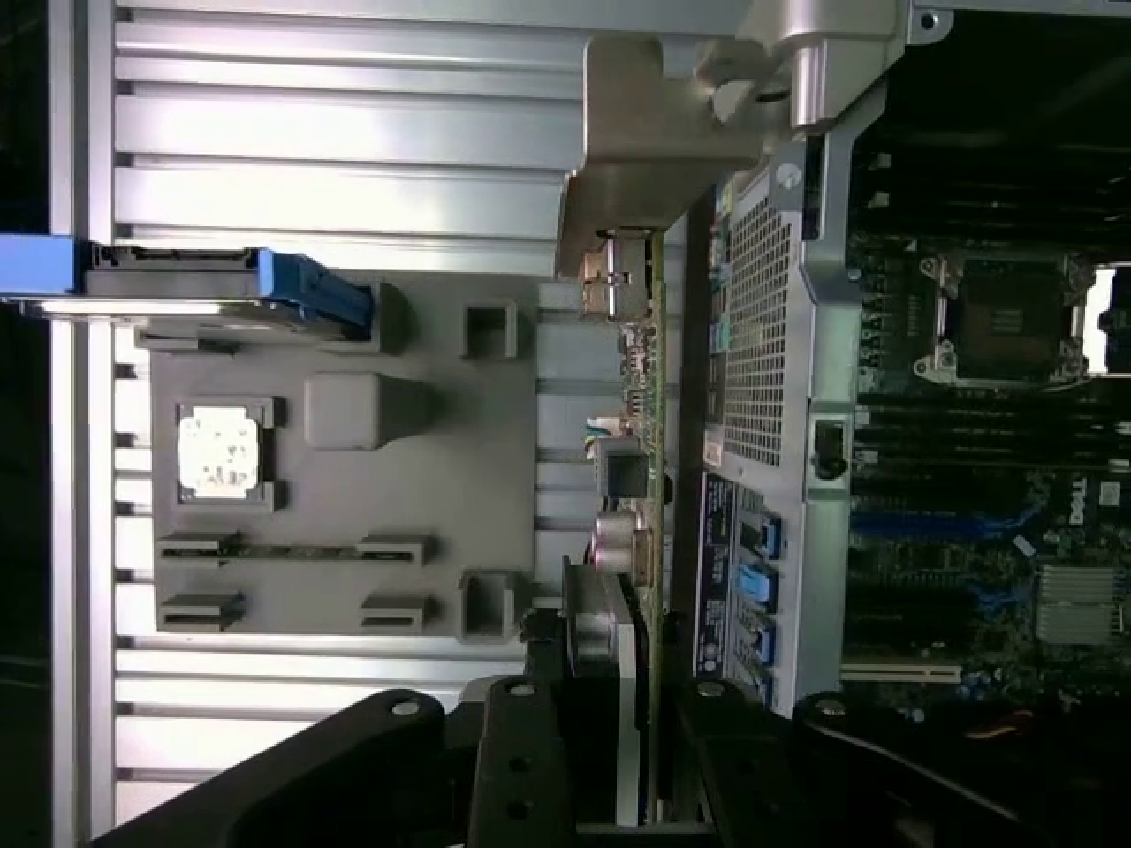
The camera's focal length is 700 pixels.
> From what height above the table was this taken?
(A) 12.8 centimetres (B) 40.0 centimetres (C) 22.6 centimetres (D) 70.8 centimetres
B
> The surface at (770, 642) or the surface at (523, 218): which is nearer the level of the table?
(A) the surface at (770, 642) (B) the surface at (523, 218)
B
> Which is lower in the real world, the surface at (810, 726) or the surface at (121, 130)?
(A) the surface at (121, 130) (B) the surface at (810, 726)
A
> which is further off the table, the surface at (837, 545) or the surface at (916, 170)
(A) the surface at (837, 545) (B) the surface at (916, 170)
A
